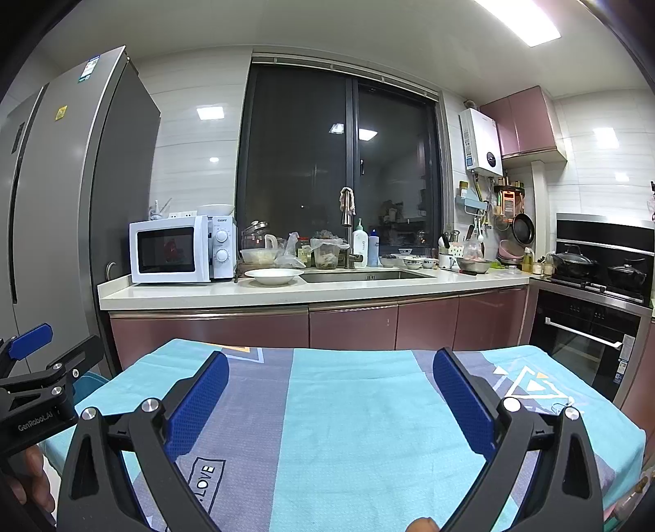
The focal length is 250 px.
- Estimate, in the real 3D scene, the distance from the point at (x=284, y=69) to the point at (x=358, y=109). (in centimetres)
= 60.1
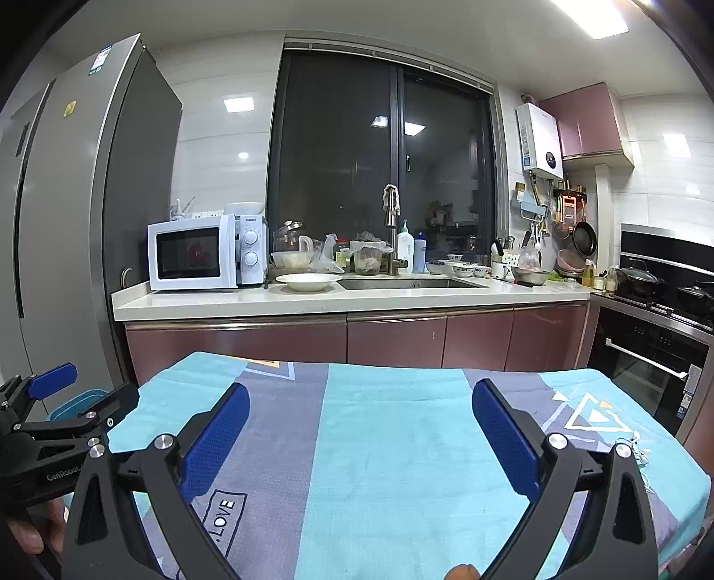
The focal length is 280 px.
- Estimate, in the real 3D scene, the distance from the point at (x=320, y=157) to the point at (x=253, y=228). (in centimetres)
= 70.8
